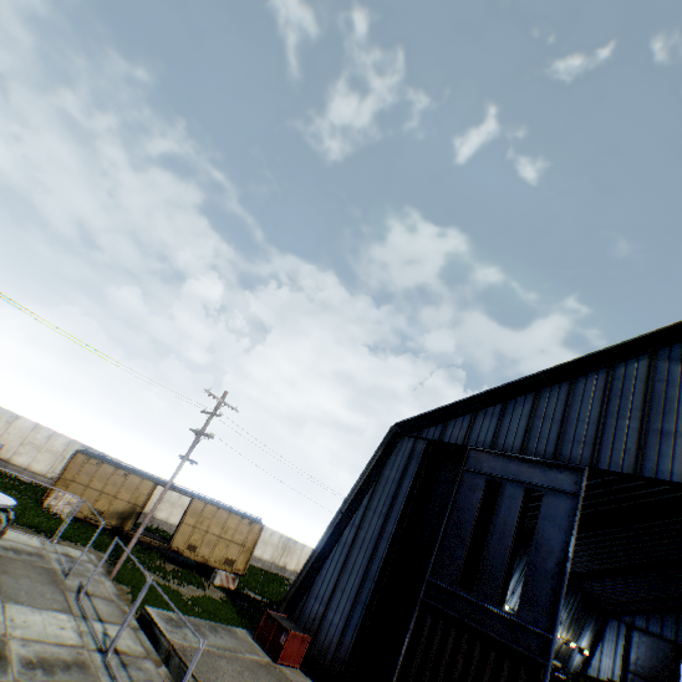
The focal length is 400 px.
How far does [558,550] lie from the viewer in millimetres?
12597

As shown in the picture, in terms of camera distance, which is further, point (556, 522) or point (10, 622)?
point (556, 522)

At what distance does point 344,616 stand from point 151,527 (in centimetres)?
2198

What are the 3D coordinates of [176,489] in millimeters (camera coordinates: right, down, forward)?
(-10785, 9927, 26173)

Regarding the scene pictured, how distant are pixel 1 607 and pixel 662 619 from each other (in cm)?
5953

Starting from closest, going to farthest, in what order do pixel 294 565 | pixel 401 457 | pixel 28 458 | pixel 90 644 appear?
pixel 90 644 → pixel 401 457 → pixel 28 458 → pixel 294 565

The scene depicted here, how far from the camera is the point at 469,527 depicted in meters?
14.9

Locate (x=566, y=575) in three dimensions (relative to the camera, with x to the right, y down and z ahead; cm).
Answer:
(717, 748, 1204)

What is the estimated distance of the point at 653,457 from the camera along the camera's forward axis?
41.6 ft

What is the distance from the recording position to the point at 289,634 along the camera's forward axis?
15180 mm

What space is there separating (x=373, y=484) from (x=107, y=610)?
11434 millimetres

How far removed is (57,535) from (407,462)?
57.2 ft

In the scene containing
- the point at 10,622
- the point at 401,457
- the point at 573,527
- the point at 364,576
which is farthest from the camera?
the point at 401,457

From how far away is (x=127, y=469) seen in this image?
84.2 feet

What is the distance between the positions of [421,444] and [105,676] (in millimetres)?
13741

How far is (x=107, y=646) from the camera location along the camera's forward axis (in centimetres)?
1160

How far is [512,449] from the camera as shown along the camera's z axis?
15861 mm

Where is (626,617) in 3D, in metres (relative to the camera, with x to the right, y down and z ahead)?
(33.14, 32.23, 43.56)

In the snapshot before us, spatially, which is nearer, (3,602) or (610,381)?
(3,602)

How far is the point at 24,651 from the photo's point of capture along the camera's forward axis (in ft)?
31.6

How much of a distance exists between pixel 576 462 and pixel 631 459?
1.68m

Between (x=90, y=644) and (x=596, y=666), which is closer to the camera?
(x=90, y=644)

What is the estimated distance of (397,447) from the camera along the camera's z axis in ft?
64.4
